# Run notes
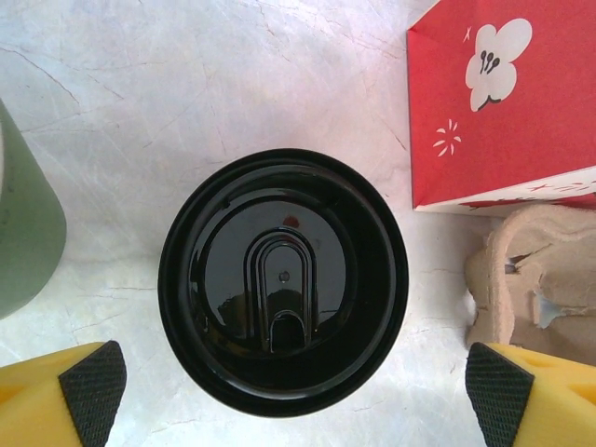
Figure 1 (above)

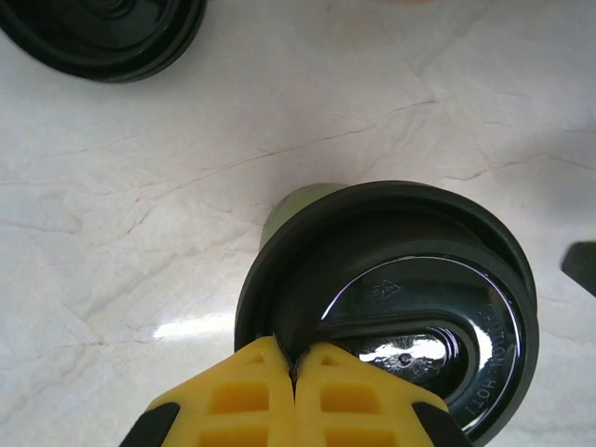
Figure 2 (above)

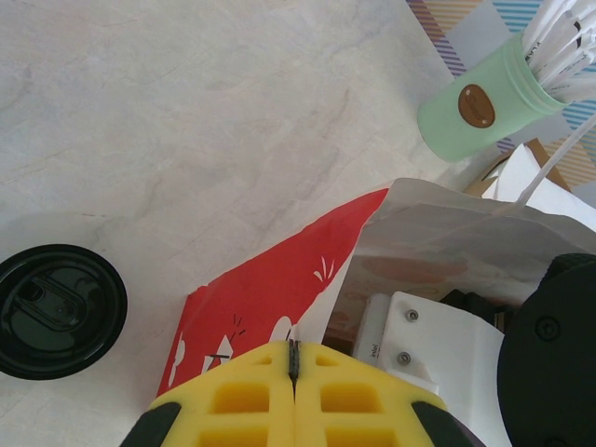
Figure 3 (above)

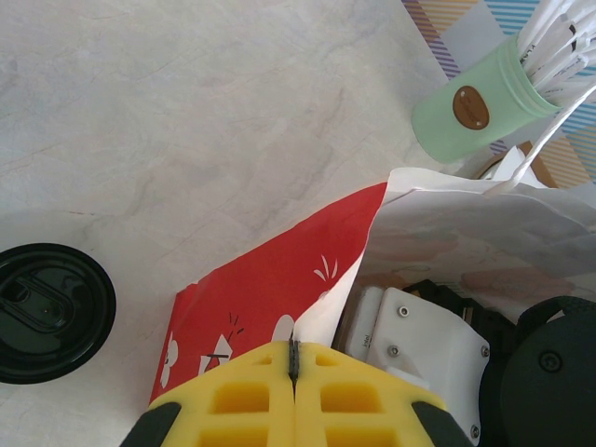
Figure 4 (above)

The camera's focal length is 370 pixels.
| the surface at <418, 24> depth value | 0.679 meters. |
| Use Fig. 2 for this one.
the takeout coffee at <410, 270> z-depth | 0.086 meters. |
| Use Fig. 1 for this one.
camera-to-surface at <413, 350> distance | 0.196 meters. |
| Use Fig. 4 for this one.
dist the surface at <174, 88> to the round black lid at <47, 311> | 0.234 meters. |
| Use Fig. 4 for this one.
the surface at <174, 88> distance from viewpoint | 0.366 meters. |
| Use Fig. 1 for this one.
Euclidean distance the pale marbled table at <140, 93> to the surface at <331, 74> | 0.098 meters. |
